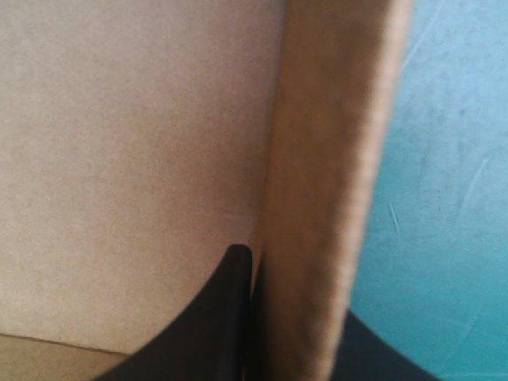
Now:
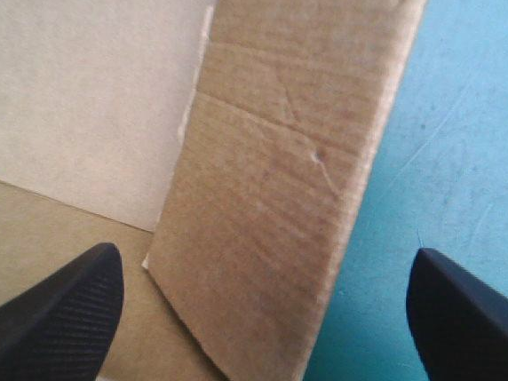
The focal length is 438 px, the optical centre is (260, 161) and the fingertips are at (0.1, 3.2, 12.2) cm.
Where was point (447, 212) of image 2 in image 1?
[426, 175]
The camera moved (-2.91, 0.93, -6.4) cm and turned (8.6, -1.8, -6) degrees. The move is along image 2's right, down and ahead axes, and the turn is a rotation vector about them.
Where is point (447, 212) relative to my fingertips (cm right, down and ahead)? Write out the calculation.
Same point in image 1: (426, 175)
Lens distortion: small
Without the rotation = (426, 175) rotated by (-8.6, 1.8, 6) degrees = (439, 261)
Disparity in y = 261 − 212 = 49 px
Pixels from centre = 261 − 161 = 100 px
Depth = (focal length × move down − pixels from centre × move ahead) / disparity = (438 × 0.93 − 100 × (-6.4)) / 49 = (407.34 − (-640)) / 49 = 1047.34 / 49 = 21.4 cm
Right of the camera = (x − centre x) × depth / focal length = (447 − 260) × 21.4 / 438 = 9.1 cm
Down from the camera = (y − centre y) × depth / focal length = (212 − 161) × 21.4 / 438 = 2.5 cm
Offset = (right, down, depth) − fingertips = (9.1, 2.5, 21.4) − (0.1, 3.2, 12.2) = (9.0, -0.7, 9.2) cm
Between the fingers? no
